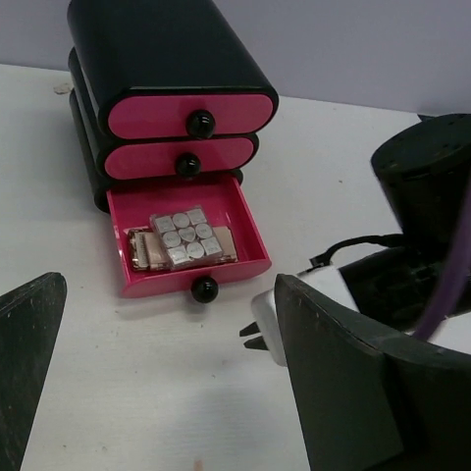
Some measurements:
Q1. is the bottom drawer at (x=132, y=280) on the gripper's right side
A1. No.

Q2. Find: distance between gripper tips and the small grey square palette at (x=187, y=238).
A2. Roughly 28.5 cm.

Q3. Is the gripper going to be short of the bottom drawer at (x=132, y=280) even after moving 30 cm in the direction it points?
A3. No.

